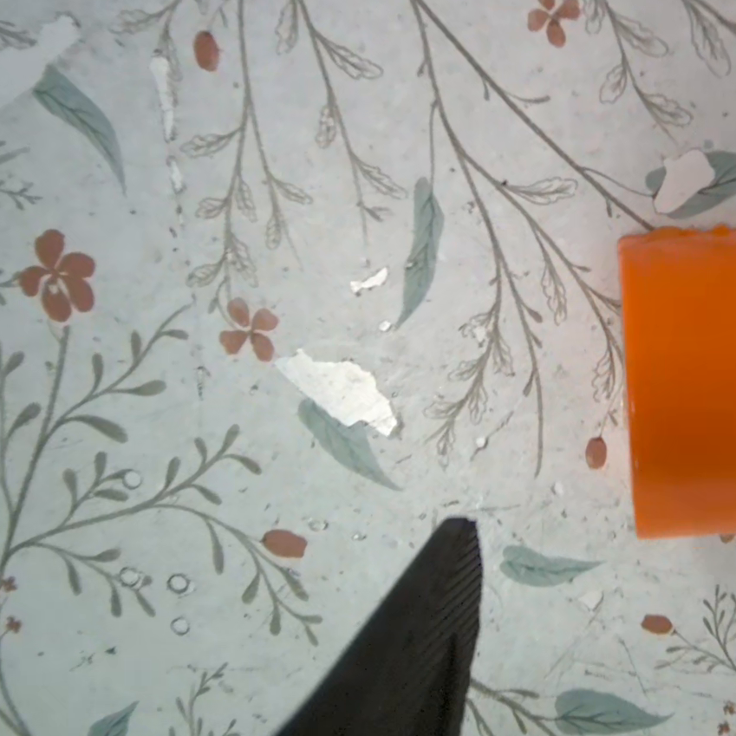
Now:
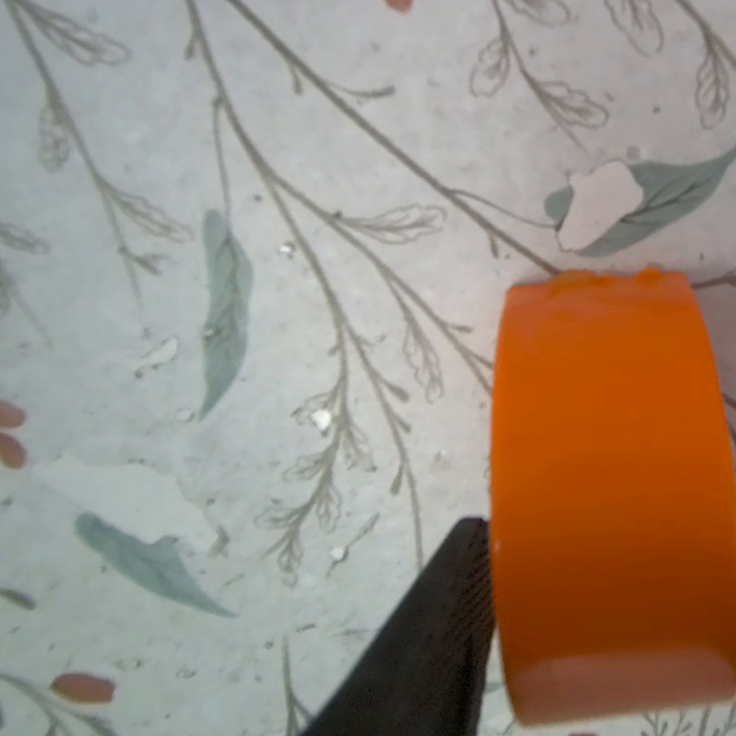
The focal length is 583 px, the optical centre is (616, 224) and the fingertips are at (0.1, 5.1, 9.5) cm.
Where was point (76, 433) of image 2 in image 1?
[310, 335]
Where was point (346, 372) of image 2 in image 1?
[500, 298]
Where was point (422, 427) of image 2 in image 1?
[549, 343]
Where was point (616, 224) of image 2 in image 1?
[695, 195]
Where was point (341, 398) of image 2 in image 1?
[494, 317]
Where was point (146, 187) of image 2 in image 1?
[381, 160]
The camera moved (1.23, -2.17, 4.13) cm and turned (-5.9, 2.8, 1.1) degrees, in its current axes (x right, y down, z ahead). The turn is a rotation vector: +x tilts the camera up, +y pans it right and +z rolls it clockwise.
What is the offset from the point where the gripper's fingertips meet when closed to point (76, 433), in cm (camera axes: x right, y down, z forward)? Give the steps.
In image 1: (310, 335)
Lens distortion: small
Corrected for the turn = (310, 335) rotated by (5.9, -2.8, -1.1) degrees = (279, 282)
Disparity in x = 279 - 76 = 203 px
Pixels from centre = 279 - 616 = -337 px
Depth = (focal length * move right - pixels from centre * move ahead) / disparity = (583 * 1.23 - (-337) * 4.13) / 203 = (717.09 - (-1391.81)) / 203 = 2108.9 / 203 = 10.4 cm
Right of the camera: about -9.7 cm
Down from the camera: about 3.5 cm
Offset = (right, down, depth) - fingertips = (-9.7, 3.5, 10.4) - (0.1, 5.1, 9.5) = (-9.8, -1.6, 0.9) cm
Between the fingers? no
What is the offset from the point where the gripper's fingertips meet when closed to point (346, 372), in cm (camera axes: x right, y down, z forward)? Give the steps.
In image 1: (500, 298)
Lens distortion: small
Corrected for the turn = (500, 298) rotated by (5.9, -2.8, -1.1) degrees = (472, 241)
Disparity in y = 241 - 372 = -131 px
Pixels from centre = 241 - 224 = 17 px
Depth = (focal length * move down - pixels from centre * move ahead) / disparity = (583 * (-2.17) - 17 * 4.13) / (-131) = (-1265.11 - 70.21) / (-131) = -1335.32 / (-131) = 10.2 cm
Right of the camera: about -4.7 cm
Down from the camera: about 2.4 cm
Offset = (right, down, depth) - fingertips = (-4.7, 2.4, 10.2) - (0.1, 5.1, 9.5) = (-4.8, -2.7, 0.7) cm
Between the fingers? no
